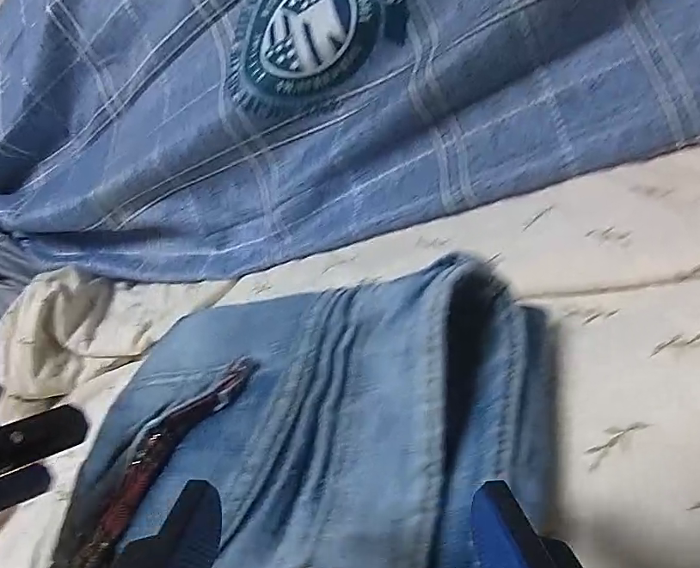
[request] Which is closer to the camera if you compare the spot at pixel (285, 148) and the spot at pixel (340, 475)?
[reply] the spot at pixel (340, 475)
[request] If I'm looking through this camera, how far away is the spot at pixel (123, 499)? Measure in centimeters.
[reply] 18.2 cm
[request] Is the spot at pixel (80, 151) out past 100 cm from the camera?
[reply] no
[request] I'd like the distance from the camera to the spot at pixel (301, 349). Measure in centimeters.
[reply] 21.3 cm
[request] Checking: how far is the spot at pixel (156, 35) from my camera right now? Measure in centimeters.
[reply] 44.0 cm
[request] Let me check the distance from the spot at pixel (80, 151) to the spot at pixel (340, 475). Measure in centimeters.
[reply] 50.8 cm
